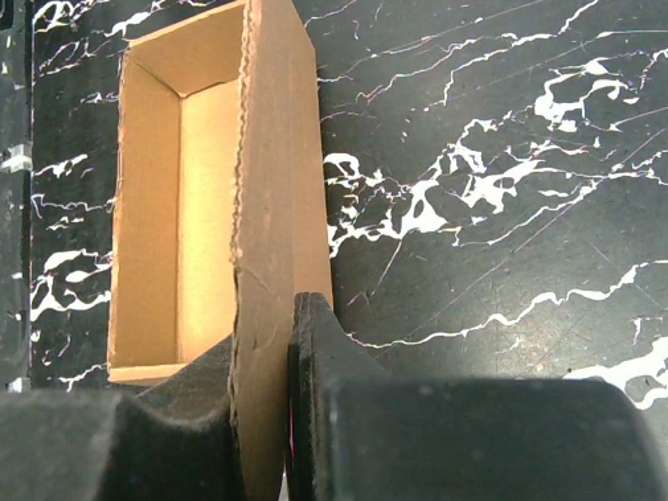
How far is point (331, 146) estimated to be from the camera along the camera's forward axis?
0.938 feet

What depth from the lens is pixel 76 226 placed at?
31.8 cm

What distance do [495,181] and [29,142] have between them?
0.310m

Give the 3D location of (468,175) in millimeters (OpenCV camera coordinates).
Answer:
(67, -38, 261)

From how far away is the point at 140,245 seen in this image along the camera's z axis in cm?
26.0

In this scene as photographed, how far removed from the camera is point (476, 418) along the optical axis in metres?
0.033

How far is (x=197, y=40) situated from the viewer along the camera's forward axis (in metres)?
0.275

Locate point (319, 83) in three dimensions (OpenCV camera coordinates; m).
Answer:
(-0.008, -0.096, 0.299)

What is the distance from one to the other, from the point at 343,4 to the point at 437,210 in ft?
0.473

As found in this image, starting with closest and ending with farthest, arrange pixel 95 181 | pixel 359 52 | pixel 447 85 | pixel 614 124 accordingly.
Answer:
pixel 614 124
pixel 447 85
pixel 359 52
pixel 95 181

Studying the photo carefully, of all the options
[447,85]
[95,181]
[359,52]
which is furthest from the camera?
[95,181]

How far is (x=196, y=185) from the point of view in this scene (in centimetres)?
29.3

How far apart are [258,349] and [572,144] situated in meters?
0.216

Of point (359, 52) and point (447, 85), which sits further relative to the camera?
point (359, 52)

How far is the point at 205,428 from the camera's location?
5.0 centimetres

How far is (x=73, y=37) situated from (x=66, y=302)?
0.196m

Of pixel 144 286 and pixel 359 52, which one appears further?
pixel 359 52

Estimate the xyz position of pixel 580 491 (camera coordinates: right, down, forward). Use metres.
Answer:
(0.014, 0.014, 0.031)

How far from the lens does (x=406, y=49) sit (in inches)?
11.40

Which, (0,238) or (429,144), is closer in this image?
(429,144)

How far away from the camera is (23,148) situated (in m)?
0.353

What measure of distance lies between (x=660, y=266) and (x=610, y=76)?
0.317 ft

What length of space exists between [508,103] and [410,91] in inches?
2.02
